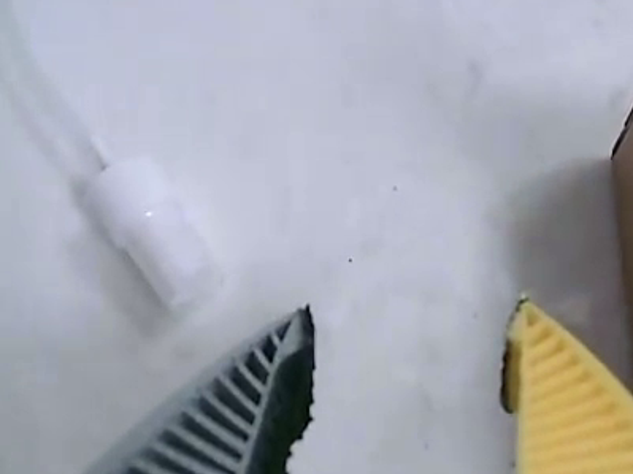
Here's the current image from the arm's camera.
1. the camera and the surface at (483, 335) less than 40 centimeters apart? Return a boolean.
true
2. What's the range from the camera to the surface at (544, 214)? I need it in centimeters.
20.5 centimeters
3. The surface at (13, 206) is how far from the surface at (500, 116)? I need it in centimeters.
14.4 centimeters
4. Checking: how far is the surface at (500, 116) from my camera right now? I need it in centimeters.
21.5 centimeters
